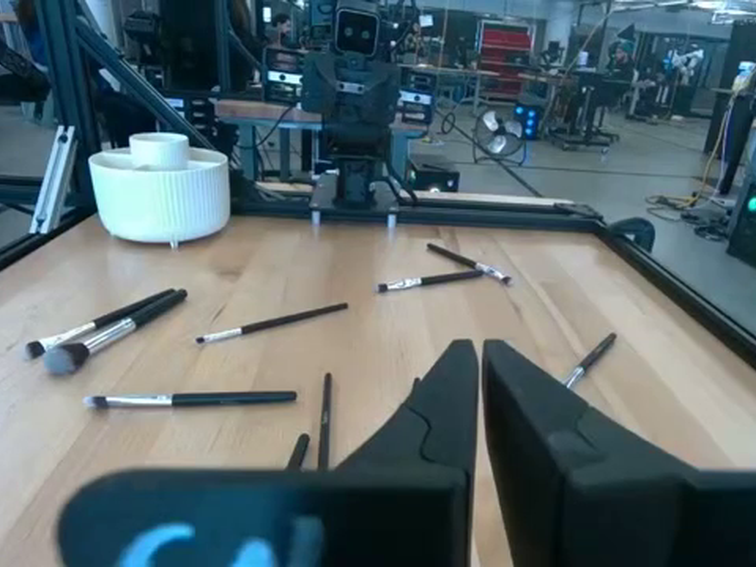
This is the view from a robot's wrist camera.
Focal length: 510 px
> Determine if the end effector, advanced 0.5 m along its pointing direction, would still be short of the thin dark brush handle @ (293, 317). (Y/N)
N.
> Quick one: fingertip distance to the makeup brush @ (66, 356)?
0.372 m.
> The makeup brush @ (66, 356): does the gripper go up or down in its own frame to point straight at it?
Down.
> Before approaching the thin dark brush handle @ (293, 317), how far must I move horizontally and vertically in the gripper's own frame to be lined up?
0.129 m to the left; 0.136 m down.
